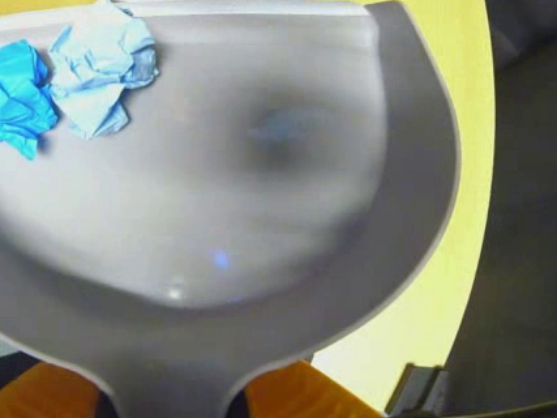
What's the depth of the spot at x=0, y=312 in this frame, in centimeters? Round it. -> 10 cm
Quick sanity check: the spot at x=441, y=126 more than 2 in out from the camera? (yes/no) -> yes
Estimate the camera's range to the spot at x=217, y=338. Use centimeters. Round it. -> 13 cm
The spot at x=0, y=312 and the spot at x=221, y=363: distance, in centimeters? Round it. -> 7 cm
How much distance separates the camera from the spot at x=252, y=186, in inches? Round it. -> 6 in
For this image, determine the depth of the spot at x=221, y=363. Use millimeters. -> 113 mm
